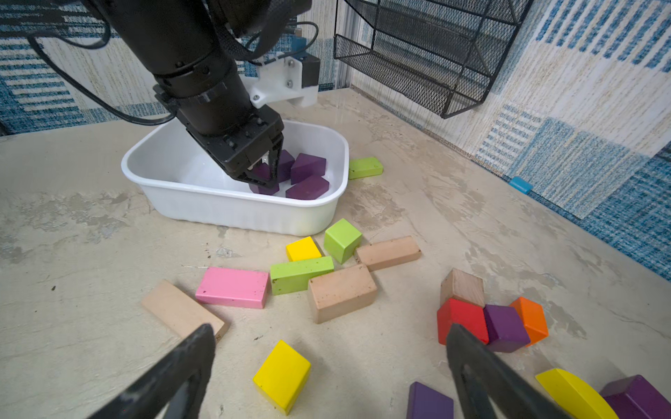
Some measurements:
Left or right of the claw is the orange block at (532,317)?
Right.
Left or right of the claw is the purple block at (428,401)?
Right.
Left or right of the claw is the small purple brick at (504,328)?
Right.
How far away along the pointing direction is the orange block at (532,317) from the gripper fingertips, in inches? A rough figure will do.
The orange block at (532,317) is 4 inches ahead.
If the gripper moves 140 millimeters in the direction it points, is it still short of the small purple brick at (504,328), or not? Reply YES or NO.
NO.
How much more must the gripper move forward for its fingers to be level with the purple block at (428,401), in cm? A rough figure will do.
Approximately 4 centimeters.
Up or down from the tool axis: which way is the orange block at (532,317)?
It's down in the gripper's frame.
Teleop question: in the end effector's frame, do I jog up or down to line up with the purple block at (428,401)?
Move the gripper down.
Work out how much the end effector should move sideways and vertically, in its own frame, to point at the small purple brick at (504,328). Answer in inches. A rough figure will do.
Shift 6 inches right and 4 inches down.
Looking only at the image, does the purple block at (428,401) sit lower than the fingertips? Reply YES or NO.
YES.
